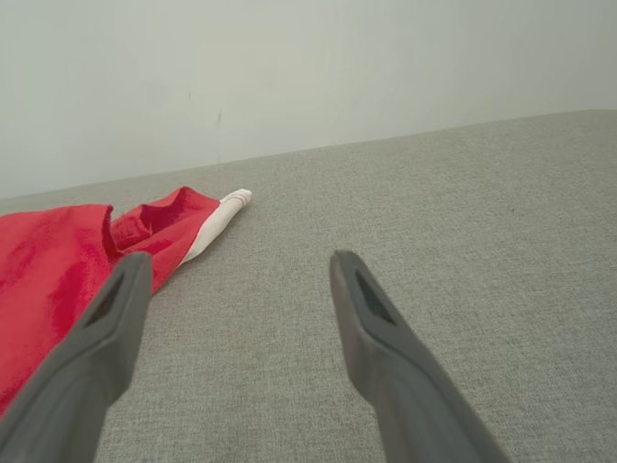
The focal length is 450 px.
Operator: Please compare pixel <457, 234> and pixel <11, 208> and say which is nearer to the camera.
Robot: pixel <457, 234>
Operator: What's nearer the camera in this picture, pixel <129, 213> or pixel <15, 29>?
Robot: pixel <129, 213>
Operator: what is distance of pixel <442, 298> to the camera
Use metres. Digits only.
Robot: 0.241
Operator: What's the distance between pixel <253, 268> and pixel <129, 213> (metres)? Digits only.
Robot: 0.086
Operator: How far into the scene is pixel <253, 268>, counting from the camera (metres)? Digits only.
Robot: 0.274
